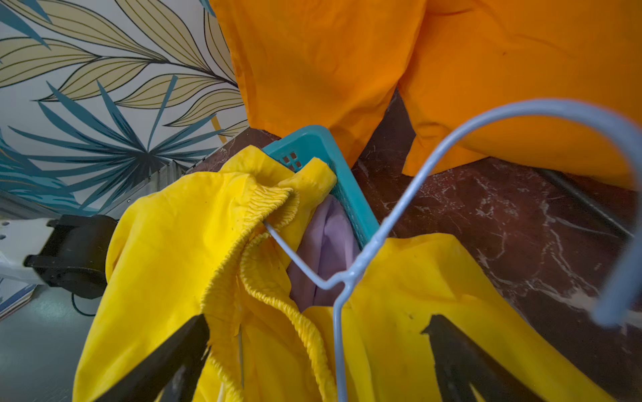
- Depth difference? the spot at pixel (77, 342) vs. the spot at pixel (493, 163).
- ~0.108 m.
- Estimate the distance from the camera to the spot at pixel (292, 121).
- ~0.397 m.
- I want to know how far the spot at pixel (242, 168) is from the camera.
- ~0.258 m.
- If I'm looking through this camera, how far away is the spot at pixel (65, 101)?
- ~0.435 m.
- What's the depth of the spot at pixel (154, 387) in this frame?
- ~0.065 m.
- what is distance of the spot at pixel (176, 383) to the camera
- ~0.080 m.
